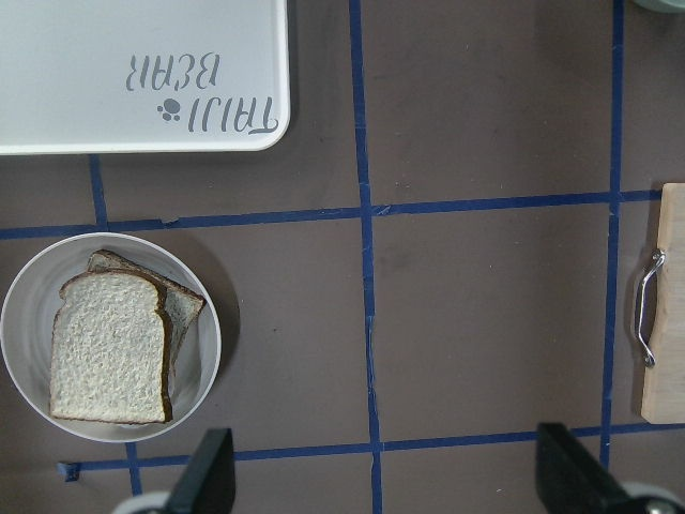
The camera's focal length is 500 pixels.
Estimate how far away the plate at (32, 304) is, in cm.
44.2
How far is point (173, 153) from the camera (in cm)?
45.2
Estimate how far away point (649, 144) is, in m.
0.462
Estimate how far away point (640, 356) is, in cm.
49.5
